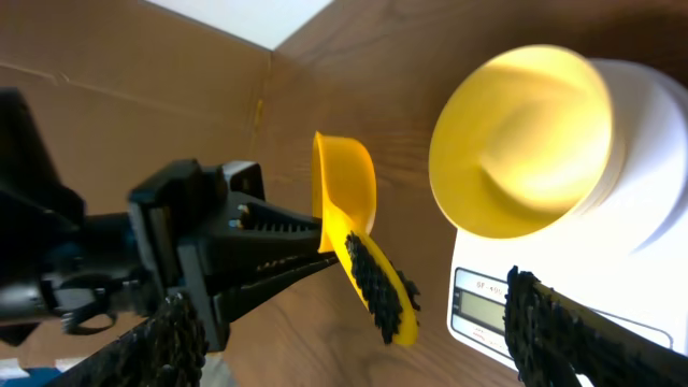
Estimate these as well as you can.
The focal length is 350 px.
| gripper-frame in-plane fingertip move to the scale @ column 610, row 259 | right by 6.1 in; down by 1.9 in |
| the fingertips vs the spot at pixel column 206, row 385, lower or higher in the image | higher |
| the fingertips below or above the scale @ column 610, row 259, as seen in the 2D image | below |
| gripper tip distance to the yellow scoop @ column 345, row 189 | 3.4 in |
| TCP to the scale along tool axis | 3.7 in |
